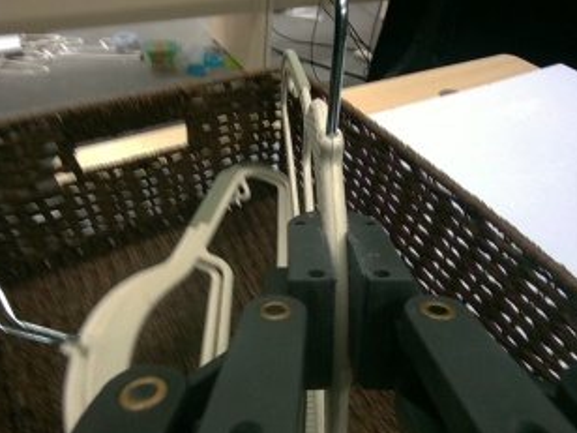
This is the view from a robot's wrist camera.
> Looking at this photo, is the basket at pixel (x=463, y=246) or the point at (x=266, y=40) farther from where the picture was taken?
The more distant is the point at (x=266, y=40).
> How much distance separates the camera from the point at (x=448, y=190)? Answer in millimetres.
About 231 millimetres.
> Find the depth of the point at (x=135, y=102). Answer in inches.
The camera is 11 inches from the point at (x=135, y=102).
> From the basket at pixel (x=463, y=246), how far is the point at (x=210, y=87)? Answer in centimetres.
That's roughly 21 centimetres.
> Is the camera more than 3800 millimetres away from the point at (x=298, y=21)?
no
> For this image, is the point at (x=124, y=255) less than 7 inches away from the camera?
no
